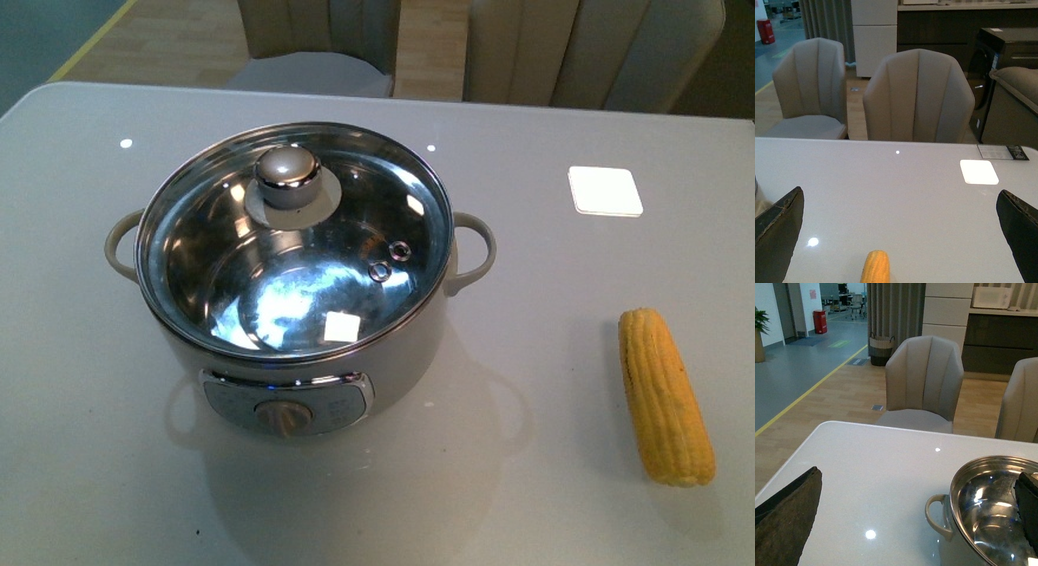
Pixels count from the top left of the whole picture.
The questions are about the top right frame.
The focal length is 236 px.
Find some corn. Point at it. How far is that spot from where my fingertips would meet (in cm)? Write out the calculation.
Where the fingertips would meet: at (899, 197), depth ≈ 10.0 cm
Corn: at (875, 267), depth ≈ 36.7 cm
Forward = object depth - fingertip depth = 36.7 - 10.0 = 26.7 cm
Right of the fingertips ≈ -1.6 cm
Down from the fingertips ≈ 17.1 cm
Distance = sqrt(forward^2 + right^2 + down^2) = sqrt(26.7^2 + (-1.6)^2 + 17.1^2) = 31.7 cm
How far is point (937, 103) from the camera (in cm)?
108.5
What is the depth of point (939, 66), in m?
1.02
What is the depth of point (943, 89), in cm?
105.2
